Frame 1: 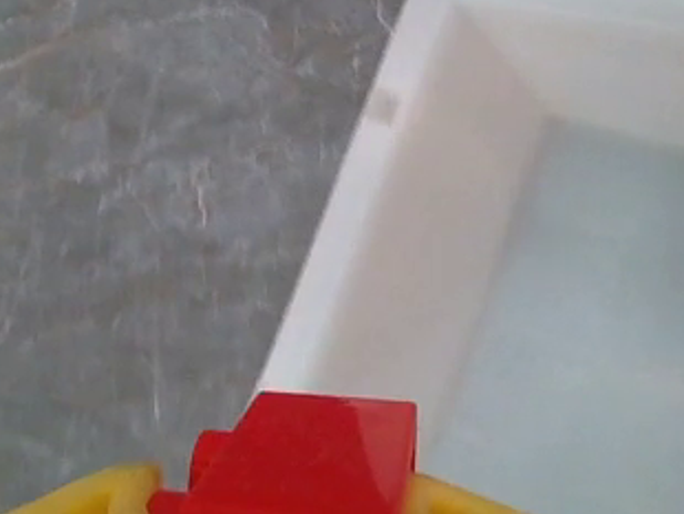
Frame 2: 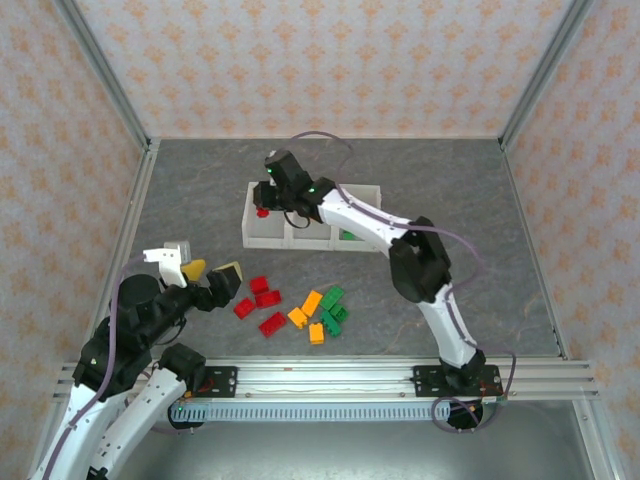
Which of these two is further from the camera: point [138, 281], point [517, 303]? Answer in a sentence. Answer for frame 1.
For point [138, 281] versus point [517, 303], the deeper object is point [138, 281].
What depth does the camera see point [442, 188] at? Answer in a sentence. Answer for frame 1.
Seen from the camera, point [442, 188] lies at a depth of 18.9 cm.
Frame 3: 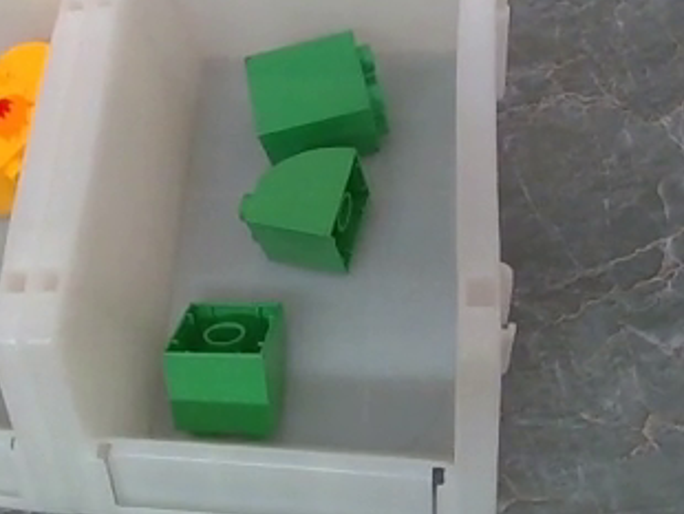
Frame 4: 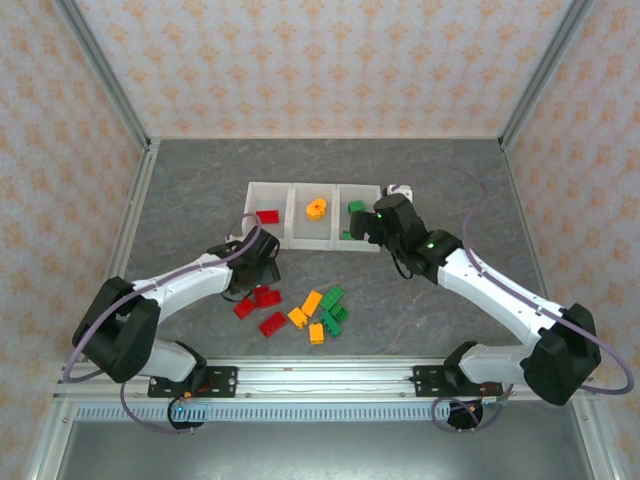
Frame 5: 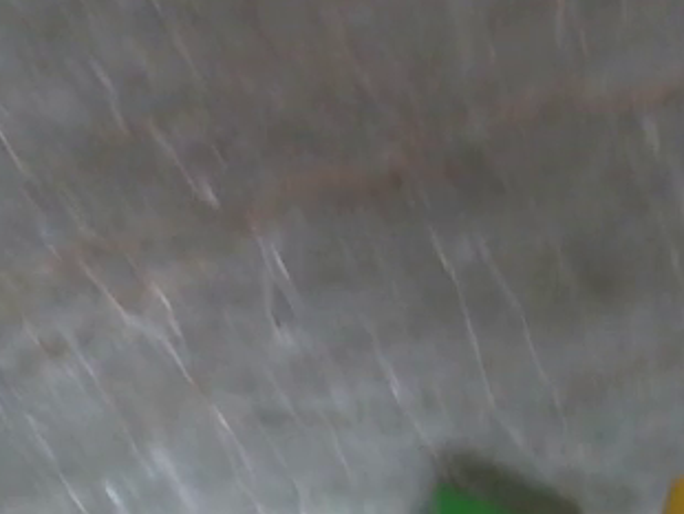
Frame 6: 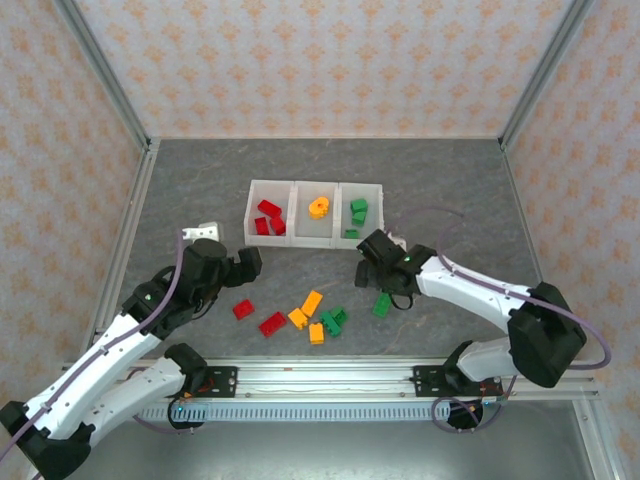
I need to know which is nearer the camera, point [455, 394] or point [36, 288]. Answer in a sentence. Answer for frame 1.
Comparing how far point [455, 394] and point [36, 288] are from the camera, the nearer is point [455, 394].
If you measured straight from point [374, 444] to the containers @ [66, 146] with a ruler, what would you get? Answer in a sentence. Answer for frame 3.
Measured in 3D, the distance from point [374, 444] to the containers @ [66, 146] is 13.0 cm.
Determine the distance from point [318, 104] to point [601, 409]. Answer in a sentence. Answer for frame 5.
A string stretched from point [318, 104] to point [601, 409] would measure 7.7 cm.
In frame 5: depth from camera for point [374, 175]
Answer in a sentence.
Along the camera's viewing axis, point [374, 175] is 16.3 cm out.
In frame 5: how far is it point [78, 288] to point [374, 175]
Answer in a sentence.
A straight line from point [78, 288] to point [374, 175] would be 6.3 cm long.
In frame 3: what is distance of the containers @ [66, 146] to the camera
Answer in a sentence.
In camera coordinates, the containers @ [66, 146] has a depth of 23.7 cm.
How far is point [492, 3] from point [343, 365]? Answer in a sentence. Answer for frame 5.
Taking depth into account, point [492, 3] and point [343, 365] are 7.4 cm apart.
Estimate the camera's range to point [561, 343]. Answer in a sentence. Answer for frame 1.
The camera sees point [561, 343] at a depth of 22.5 cm.
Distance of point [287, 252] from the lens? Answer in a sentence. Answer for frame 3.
Point [287, 252] appears at a camera distance of 28.4 cm.
